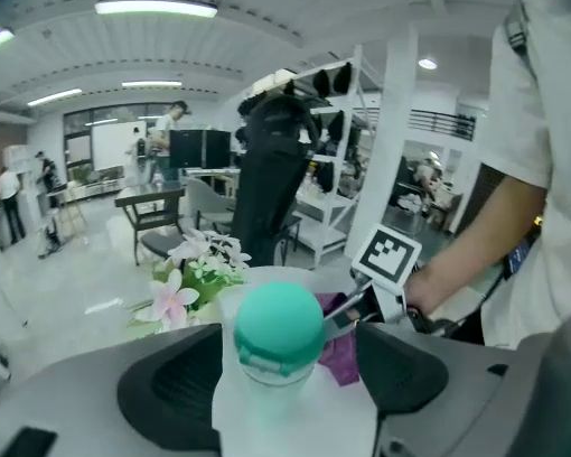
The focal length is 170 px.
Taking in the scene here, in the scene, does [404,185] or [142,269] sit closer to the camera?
[142,269]

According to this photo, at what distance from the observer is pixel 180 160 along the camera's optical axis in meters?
1.770

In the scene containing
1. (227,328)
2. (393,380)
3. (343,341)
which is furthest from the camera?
(227,328)

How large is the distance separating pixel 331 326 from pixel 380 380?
0.463ft

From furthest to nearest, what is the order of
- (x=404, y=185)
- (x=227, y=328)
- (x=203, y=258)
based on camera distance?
(x=404, y=185)
(x=227, y=328)
(x=203, y=258)

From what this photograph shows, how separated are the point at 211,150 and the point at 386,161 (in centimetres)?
195.3

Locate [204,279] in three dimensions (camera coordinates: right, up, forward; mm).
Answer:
(-128, -79, 245)

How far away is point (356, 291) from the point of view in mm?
183

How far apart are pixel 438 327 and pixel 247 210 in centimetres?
43.1

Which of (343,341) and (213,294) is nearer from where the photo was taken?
(343,341)

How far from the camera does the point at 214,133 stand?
6.080 ft

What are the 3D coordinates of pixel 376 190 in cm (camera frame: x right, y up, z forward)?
(89.7, 38.2, 154.0)

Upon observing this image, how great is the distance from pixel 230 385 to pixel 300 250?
1.703 meters

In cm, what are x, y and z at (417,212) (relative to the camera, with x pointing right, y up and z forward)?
(139.4, 19.4, 152.7)

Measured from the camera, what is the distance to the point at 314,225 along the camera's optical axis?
7.018 ft

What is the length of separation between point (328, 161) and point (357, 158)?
0.826 feet

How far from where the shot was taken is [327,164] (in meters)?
1.371

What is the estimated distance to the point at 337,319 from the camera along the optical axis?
18.2cm

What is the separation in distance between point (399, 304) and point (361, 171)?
4.956ft

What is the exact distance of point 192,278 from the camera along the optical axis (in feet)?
0.757

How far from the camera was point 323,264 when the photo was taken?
5.558ft

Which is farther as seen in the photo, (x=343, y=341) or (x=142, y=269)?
(x=142, y=269)

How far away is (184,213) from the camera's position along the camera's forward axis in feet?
7.412
